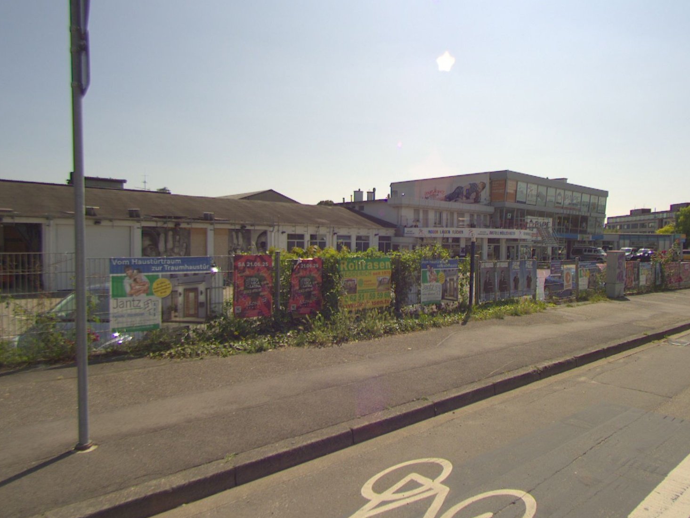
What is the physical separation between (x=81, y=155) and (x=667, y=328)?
10056 millimetres

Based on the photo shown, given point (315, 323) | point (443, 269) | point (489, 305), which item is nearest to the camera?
point (315, 323)

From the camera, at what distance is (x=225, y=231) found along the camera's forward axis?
27.1m

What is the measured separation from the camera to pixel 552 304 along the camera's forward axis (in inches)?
442

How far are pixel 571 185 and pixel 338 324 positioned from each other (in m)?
66.6

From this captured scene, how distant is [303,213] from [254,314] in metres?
37.0

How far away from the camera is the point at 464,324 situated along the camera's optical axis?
814cm

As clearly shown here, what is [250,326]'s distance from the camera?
21.2 feet

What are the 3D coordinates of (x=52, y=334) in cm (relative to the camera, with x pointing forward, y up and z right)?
(517, -78, -313)

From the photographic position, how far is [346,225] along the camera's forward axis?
41503 millimetres

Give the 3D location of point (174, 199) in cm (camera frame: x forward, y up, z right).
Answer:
(3859, 465, -1373)

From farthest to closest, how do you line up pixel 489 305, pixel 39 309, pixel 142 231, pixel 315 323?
1. pixel 142 231
2. pixel 489 305
3. pixel 315 323
4. pixel 39 309

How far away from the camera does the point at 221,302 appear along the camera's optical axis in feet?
20.8

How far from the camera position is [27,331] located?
16.4 ft

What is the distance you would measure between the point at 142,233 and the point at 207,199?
56.1ft

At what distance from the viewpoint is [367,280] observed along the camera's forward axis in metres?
7.93

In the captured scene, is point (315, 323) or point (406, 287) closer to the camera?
point (315, 323)

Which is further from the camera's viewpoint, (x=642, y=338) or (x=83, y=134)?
(x=642, y=338)

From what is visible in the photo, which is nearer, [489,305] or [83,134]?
[83,134]

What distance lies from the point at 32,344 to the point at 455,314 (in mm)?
6615

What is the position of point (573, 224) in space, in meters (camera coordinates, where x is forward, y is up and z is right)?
(71.48, 5.25, 35.88)

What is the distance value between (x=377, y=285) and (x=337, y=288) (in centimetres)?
104

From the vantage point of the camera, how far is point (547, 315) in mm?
9617
